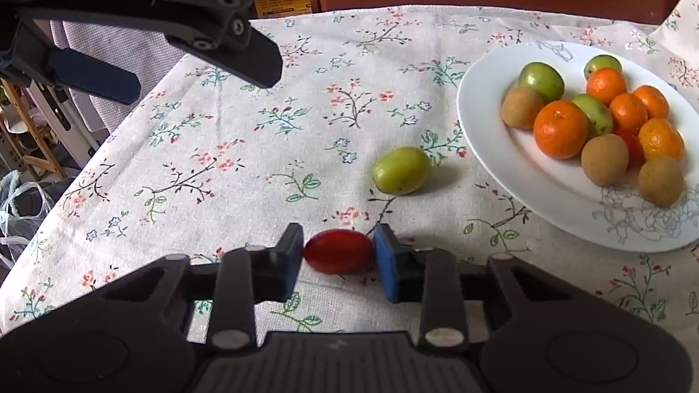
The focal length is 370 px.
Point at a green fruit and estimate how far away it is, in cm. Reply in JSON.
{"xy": [403, 169], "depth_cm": 18.0}
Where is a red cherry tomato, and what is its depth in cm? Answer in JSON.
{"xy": [335, 251], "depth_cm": 13.7}
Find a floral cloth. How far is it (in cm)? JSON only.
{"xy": [218, 161], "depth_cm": 23.2}
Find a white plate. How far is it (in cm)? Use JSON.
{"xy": [614, 218], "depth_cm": 14.0}
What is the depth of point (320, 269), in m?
0.144
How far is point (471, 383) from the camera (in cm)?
4.4
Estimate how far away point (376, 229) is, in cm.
12.9
